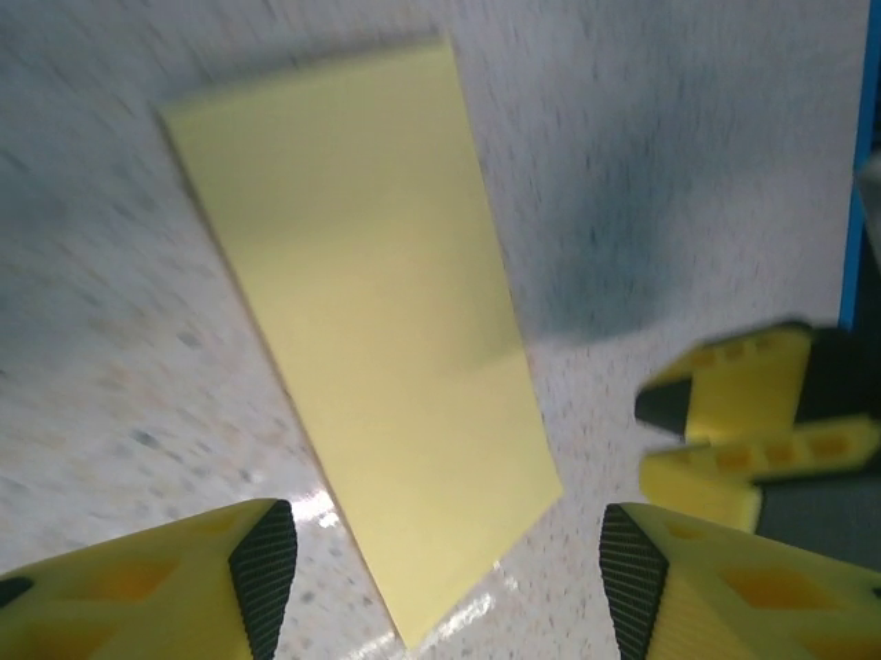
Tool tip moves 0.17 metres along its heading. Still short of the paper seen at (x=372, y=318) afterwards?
no

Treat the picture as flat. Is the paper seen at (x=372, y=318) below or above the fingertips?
Above

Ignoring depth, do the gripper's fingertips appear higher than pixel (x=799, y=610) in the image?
Yes

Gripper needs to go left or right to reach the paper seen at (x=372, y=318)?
Left!

